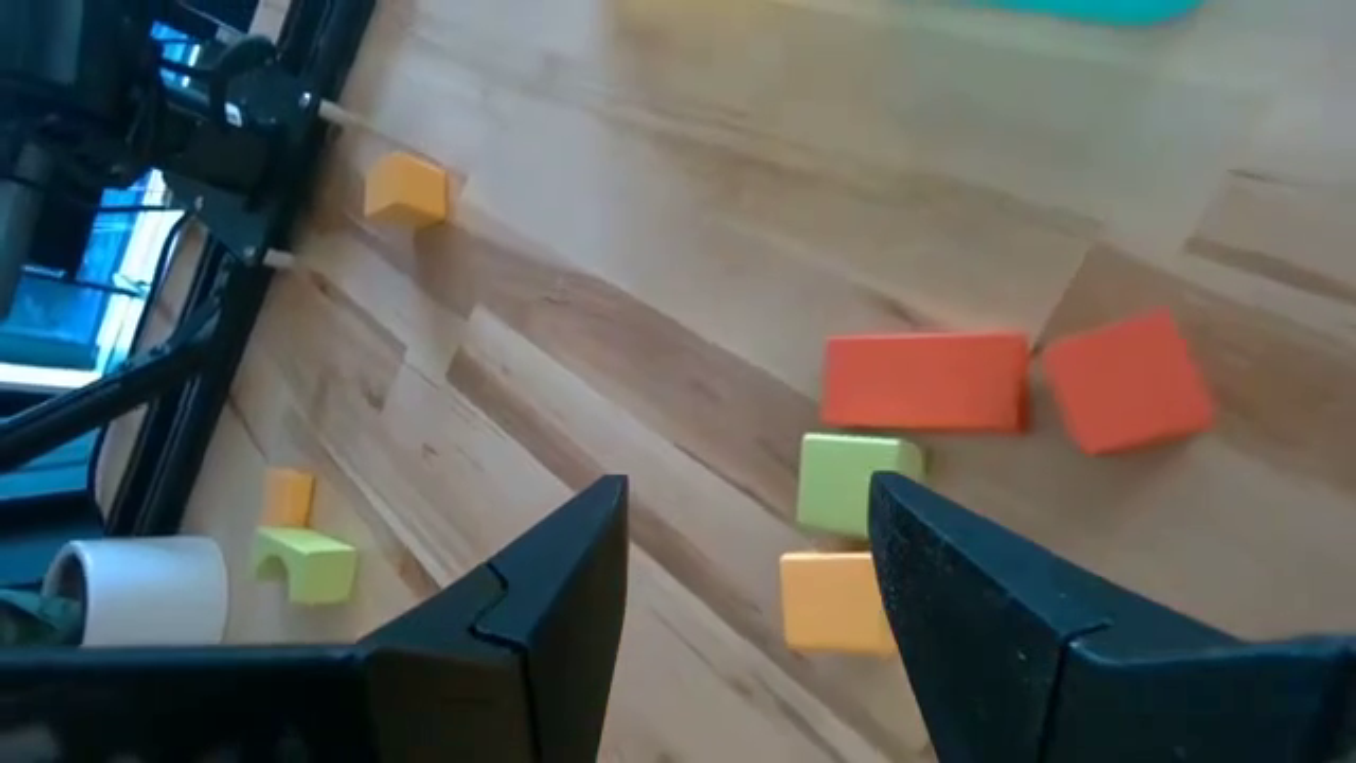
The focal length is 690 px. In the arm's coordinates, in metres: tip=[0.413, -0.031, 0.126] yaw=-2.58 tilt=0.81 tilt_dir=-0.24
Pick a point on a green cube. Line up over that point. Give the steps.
Green cube: pixel (852, 475)
Going straight down, the gripper lands at: (976, 508)
Error right in the image ≈ -0.027 m
Error up in the image ≈ 0.009 m
Image right, in the arm's axes = (cos(yaw), sin(yaw)) = (cos(-2.58), sin(-2.58)) = (-0.846, -0.533)
Image up, in the arm's axes = (-sin(yaw), cos(yaw)) = (0.533, -0.846)
Move = error right × image right + error up × image up = -0.027 × (-0.846, -0.533) + 0.009 × (0.533, -0.846) = (0.028, 0.007) m
Goal = tip + move = (0.413, -0.031) + (0.028, 0.007) = (0.441, -0.024) m
Length of the move = √(0.028² + 0.007²) = 0.029 m
Lined up to begin with (within 0.02 m)? 0.029 ≥ 0.02, so no
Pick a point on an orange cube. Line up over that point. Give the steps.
Orange cube: pixel (829, 600)
Going straight down, the gripper lands at: (976, 508)
Error right in the image ≈ -0.037 m
Error up in the image ≈ -0.027 m
Image right, in the arm's axes = (cos(yaw), sin(yaw)) = (cos(-2.58), sin(-2.58)) = (-0.846, -0.533)
Image up, in the arm's axes = (-sin(yaw), cos(yaw)) = (0.533, -0.846)
Move = error right × image right + error up × image up = -0.037 × (-0.846, -0.533) + (-0.027) × (0.533, -0.846) = (0.017, 0.043) m
Goal = tip + move = (0.413, -0.031) + (0.017, 0.043) = (0.430, 0.012) m
Length of the move = √(0.017² + 0.043²) = 0.046 m
Lined up to begin with (within 0.02 m)? 0.046 ≥ 0.02, so no
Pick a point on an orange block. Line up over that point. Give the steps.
Orange block: pixel (407, 191)
Going straight down, the gripper lands at: (976, 508)
Error right in the image ≈ -0.271 m
Error up in the image ≈ 0.168 m
Image right, in the arm's axes = (cos(yaw), sin(yaw)) = (cos(-2.58), sin(-2.58)) = (-0.846, -0.533)
Image up, in the arm's axes = (-sin(yaw), cos(yaw)) = (0.533, -0.846)
Move = error right × image right + error up × image up = -0.271 × (-0.846, -0.533) + 0.168 × (0.533, -0.846) = (0.319, 0.002) m
Goal = tip + move = (0.413, -0.031) + (0.319, 0.002) = (0.732, -0.029) m
Length of the move = √(0.319² + 0.002²) = 0.319 m
Lined up to begin with (within 0.02 m)? 0.319 ≥ 0.02, so no
